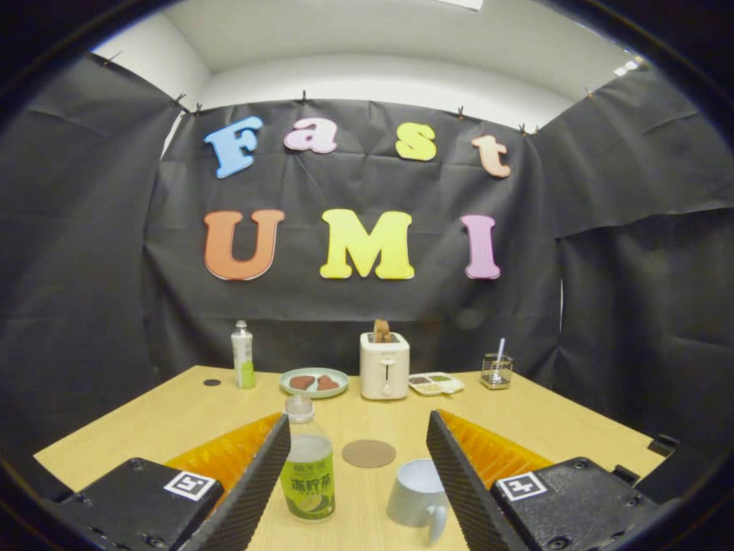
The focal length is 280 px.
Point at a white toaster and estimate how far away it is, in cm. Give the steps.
Pixel: (384, 364)
Endpoints: (360, 366), (410, 366)
Span in the image = 410 - 360 = 50 px
True span: about 12.4 cm
Distance from the camera = focal length * true span / span in the image = 280 * 12.4 / 50 = 69.4 cm
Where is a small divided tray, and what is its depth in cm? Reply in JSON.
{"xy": [437, 383], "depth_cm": 77.0}
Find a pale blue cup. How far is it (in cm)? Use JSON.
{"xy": [420, 500], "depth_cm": 22.0}
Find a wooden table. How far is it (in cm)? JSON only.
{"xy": [574, 426], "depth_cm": 40.8}
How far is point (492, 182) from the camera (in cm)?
105.4
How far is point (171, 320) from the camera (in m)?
0.88
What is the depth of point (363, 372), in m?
0.70
